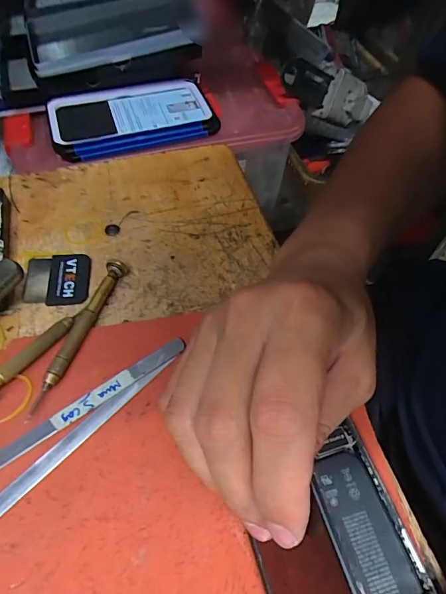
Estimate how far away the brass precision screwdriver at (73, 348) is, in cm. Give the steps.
Edge pixels: (122, 262), (29, 411)
True size across the view ≈ 10.6 cm
Size in pixels = √((122 - 29)² + (411 - 262)²) = 176 px
Focal length ≈ 380 px
Depth = focal length · true size / size in pixels = 380 · 10.6 / 176 = 22.9 cm
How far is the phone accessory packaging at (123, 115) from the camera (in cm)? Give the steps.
Edge pixels: (50, 133), (211, 106)
True size across the view ≈ 17.0 cm
Size in pixels = √((211 - 50)² + (133 - 106)²) = 163 px
Depth = focal length · true size / size in pixels = 380 · 17.0 / 163 = 39.6 cm
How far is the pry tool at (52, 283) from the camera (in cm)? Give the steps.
Edge pixels: (25, 279), (90, 279)
True size across the view ≈ 4.4 cm
Size in pixels = 90 - 25 = 65 px
Depth = focal length · true size / size in pixels = 380 · 4.4 / 65 = 25.7 cm
